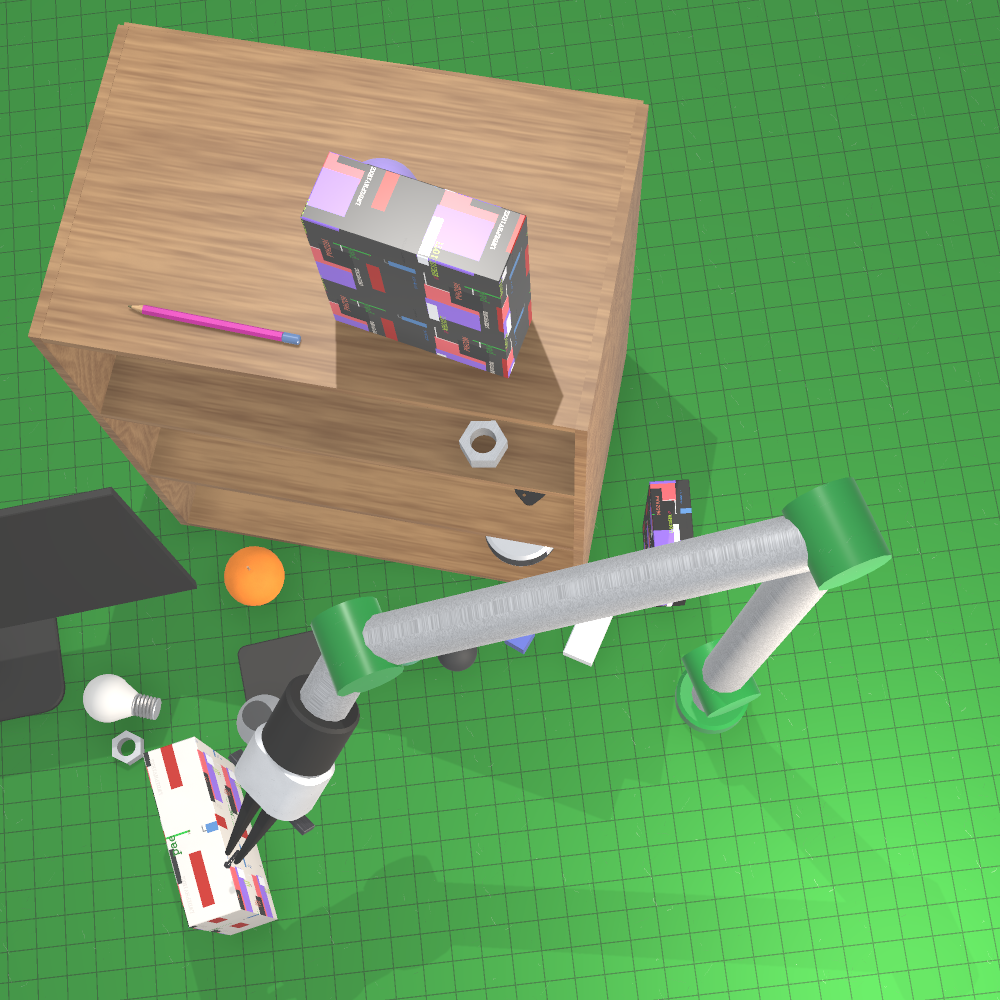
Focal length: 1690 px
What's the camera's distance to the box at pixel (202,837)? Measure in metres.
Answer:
1.65
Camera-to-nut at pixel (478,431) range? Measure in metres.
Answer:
1.56
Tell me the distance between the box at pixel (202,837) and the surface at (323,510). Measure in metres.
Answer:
0.45
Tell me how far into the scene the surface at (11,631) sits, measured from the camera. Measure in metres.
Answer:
1.93
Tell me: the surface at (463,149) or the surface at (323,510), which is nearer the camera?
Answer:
surface at (463,149)
